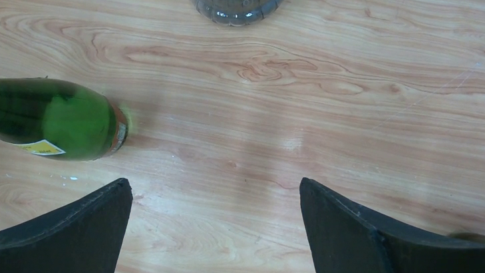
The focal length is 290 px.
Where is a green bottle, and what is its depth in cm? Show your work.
Position in the image: (47, 115)
Edges: (25, 149), (35, 78)
Apparent size = √((35 - 25)² + (149 - 78)²) = 72 px
Physical size ≈ 5.1 cm
Depth = focal length × physical size / apparent size = 290 × 5.1 / 72 = 20.5 cm
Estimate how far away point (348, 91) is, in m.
0.29
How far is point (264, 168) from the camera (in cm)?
29.8
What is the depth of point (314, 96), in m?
0.30
